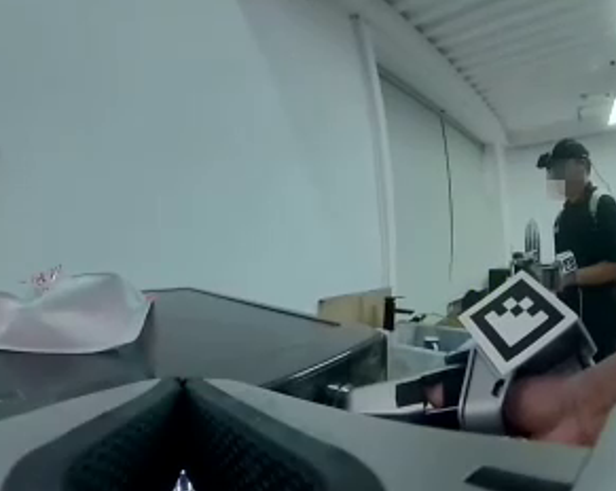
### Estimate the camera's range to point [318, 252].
Maybe 160.4 centimeters.

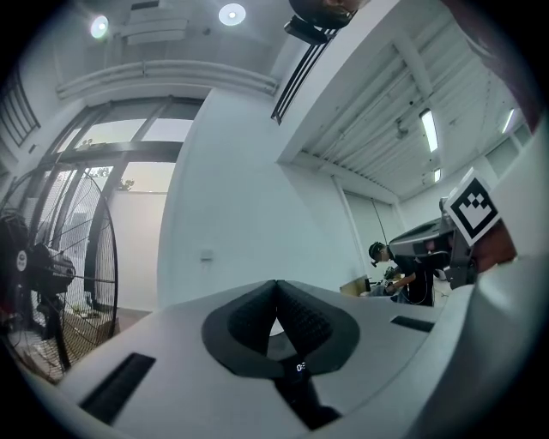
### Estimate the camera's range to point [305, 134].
Maybe 140.8 centimeters.

